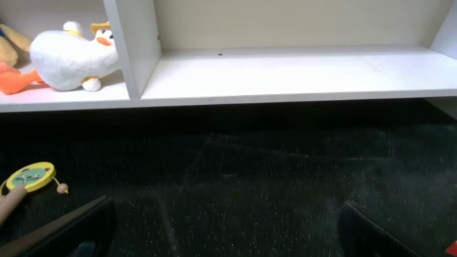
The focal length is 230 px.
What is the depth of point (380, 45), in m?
0.461
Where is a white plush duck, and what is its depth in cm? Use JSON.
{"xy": [73, 61], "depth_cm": 28.7}
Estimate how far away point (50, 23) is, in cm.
36.8
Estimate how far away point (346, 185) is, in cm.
29.7
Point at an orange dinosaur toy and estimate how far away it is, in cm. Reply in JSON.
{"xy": [15, 81], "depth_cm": 30.3}
